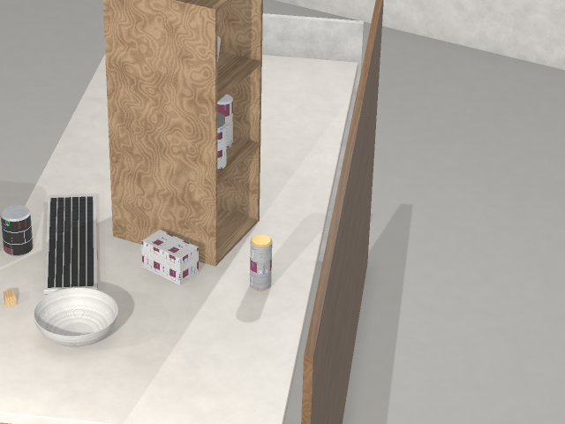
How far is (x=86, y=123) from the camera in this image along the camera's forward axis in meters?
4.492

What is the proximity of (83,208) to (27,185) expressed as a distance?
65.01 inches

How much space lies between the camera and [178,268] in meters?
3.778

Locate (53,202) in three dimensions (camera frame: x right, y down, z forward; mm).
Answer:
(-604, -24, 4084)

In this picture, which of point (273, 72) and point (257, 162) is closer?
point (257, 162)

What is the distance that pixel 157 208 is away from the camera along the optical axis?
3871 mm

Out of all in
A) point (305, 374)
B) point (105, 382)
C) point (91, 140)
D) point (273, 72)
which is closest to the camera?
point (305, 374)

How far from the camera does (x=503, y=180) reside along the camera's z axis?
5.771 metres

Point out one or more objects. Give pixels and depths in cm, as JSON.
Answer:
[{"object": "bowl", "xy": [75, 315], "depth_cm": 366.8}, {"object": "can", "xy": [260, 262], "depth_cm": 374.2}]

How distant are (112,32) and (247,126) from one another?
454 millimetres

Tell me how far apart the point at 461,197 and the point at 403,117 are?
62.6 centimetres

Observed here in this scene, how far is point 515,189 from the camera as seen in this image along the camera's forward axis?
571.8 cm

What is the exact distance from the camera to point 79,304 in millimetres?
3677

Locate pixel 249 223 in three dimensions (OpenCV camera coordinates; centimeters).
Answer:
(-8.6, 2.9, 403.3)

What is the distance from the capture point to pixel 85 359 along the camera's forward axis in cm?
354.0

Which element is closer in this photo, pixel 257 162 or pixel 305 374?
pixel 305 374

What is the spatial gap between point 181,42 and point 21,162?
2.345 m

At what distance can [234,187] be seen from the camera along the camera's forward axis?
4.033 m
